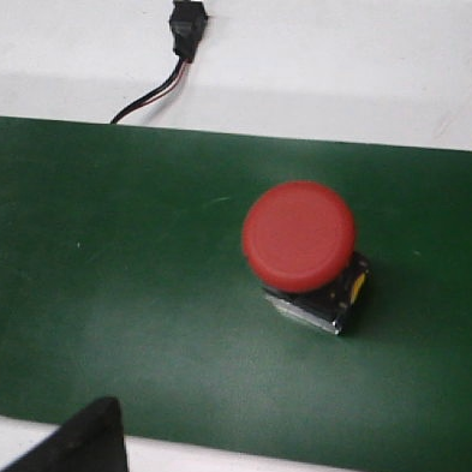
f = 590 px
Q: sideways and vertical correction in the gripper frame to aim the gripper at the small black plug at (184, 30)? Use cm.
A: Shift 8.9 cm left and 8.4 cm up.
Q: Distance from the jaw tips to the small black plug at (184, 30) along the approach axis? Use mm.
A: About 321 mm, forward only.
